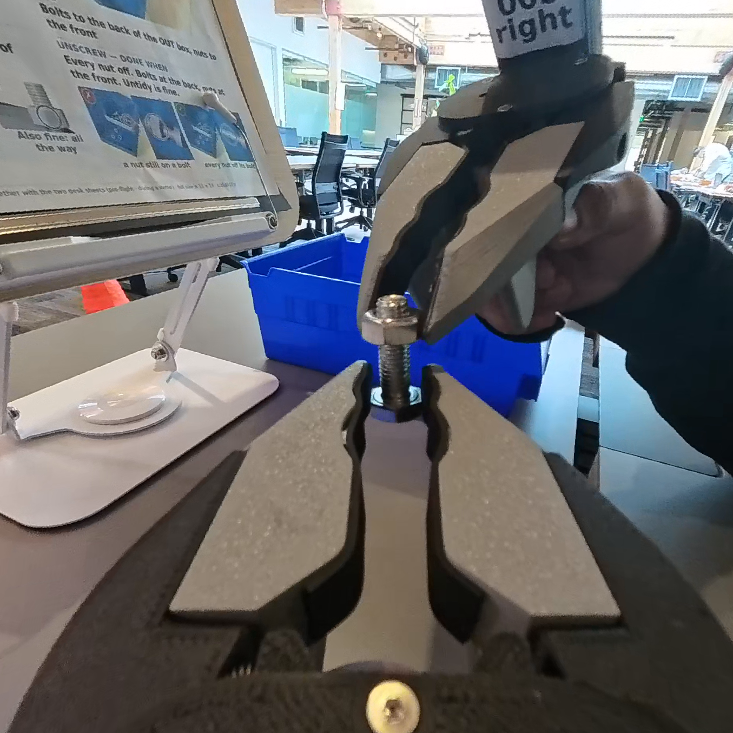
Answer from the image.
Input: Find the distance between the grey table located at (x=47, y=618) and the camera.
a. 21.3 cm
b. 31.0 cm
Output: a. 21.3 cm
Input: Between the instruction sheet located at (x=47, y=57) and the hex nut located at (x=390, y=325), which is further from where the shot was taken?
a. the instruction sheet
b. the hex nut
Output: a. the instruction sheet
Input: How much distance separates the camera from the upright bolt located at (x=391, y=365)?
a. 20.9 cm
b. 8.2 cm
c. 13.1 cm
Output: c. 13.1 cm
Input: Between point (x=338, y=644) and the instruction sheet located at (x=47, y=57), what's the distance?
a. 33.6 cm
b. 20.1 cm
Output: a. 33.6 cm
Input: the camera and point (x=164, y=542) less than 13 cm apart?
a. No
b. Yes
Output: b. Yes
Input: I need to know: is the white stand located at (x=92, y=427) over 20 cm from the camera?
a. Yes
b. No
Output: a. Yes
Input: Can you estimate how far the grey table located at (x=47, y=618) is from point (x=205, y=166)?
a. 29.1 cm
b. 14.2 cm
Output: a. 29.1 cm
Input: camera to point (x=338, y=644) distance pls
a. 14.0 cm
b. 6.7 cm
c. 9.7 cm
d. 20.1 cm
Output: d. 20.1 cm
